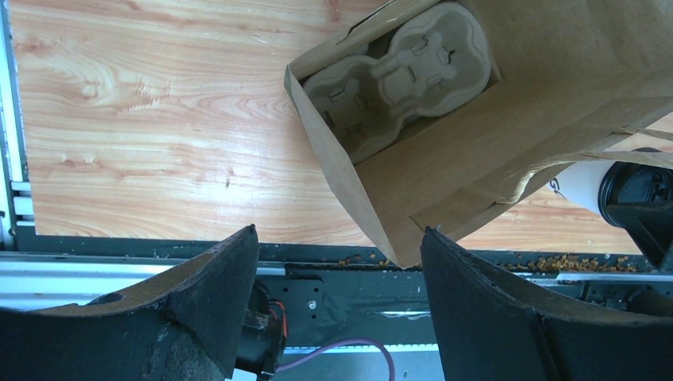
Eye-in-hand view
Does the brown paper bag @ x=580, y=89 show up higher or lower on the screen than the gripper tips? Higher
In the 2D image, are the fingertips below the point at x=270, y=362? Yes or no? No
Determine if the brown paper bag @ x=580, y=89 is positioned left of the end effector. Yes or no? No
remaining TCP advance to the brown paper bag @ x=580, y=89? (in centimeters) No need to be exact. 14
